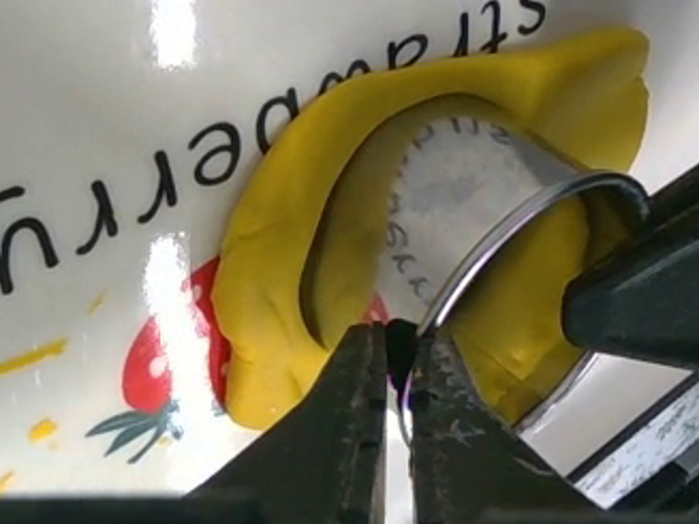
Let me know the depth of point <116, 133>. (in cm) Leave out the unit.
12.6
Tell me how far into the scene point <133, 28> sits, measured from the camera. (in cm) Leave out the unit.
11.9
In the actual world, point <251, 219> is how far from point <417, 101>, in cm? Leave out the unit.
3.7
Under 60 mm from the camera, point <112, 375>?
No
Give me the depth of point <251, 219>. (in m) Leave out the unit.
0.147
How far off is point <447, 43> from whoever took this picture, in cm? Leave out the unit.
15.7
